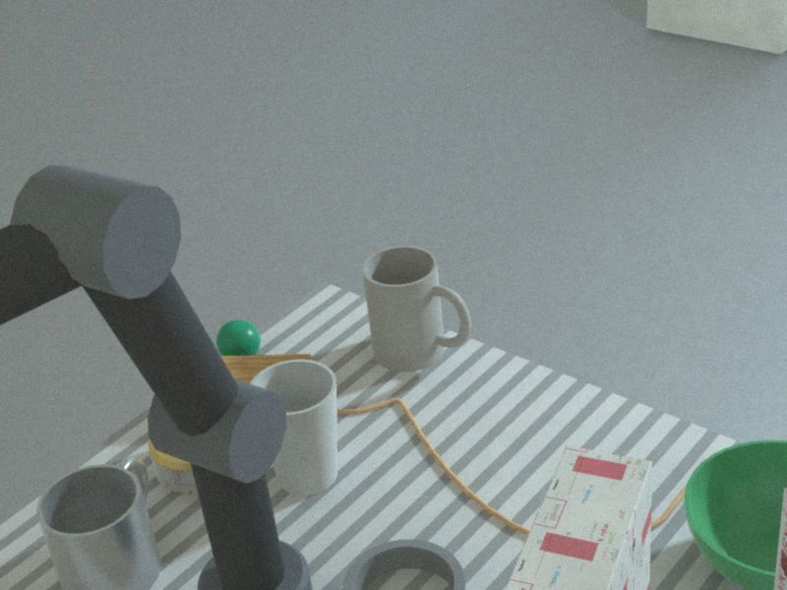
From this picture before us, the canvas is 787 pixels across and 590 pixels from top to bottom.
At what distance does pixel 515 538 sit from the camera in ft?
3.281

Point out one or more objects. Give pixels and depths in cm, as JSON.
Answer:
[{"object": "cup", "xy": [306, 429], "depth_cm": 101.5}, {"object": "ball", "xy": [238, 338], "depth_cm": 120.3}]

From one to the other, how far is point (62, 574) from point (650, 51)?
2.800 metres

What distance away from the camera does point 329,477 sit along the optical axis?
1064mm

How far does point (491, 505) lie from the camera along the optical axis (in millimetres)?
1033

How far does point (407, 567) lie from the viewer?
984 mm

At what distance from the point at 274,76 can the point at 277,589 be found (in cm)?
276.4

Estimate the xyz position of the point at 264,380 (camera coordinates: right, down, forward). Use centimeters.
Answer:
(-10.8, 7.1, 105.3)

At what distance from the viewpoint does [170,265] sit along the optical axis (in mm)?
727

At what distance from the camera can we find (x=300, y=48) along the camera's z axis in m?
3.702

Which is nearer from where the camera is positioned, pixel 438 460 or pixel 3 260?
pixel 3 260

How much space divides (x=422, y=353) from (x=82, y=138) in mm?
2367

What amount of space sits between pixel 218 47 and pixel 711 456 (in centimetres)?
302.7

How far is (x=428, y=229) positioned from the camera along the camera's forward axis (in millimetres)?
2784

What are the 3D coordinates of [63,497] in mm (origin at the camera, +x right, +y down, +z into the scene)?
(-261, 160, 996)

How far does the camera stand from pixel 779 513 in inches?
38.68

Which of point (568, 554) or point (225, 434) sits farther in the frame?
point (225, 434)
